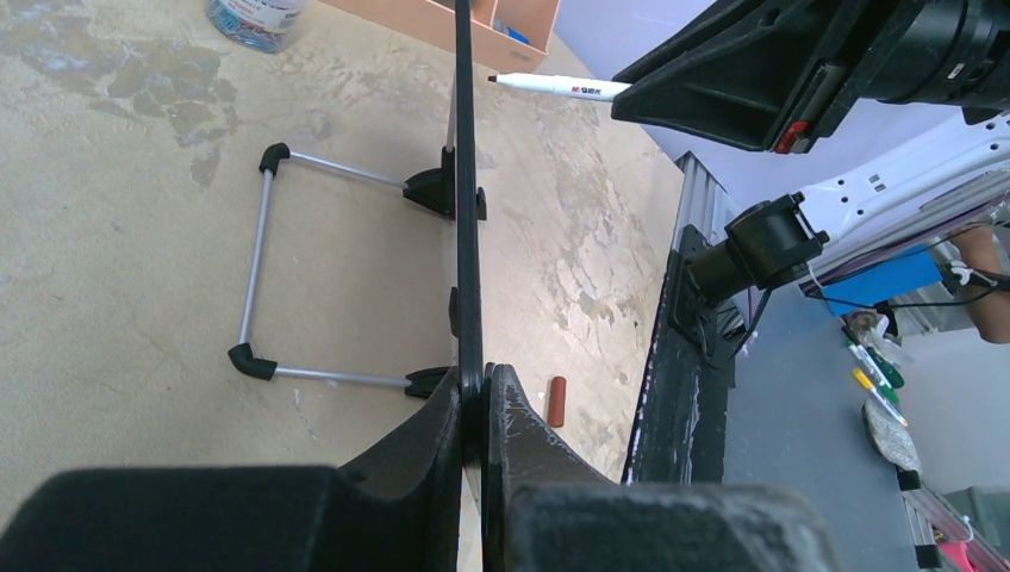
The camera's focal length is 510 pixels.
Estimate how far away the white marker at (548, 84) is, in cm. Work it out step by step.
Actual span ~ 6.7 cm
Edge pixels: (490, 77), (619, 93)
Span in pixels = sqrt((619 - 490)**2 + (93 - 77)**2) = 130 px
Distance = focal length * actual span / span in pixels = 510 * 6.7 / 130 = 26.3 cm
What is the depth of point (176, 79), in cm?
32.2
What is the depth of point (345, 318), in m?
0.32
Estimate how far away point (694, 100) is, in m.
0.26
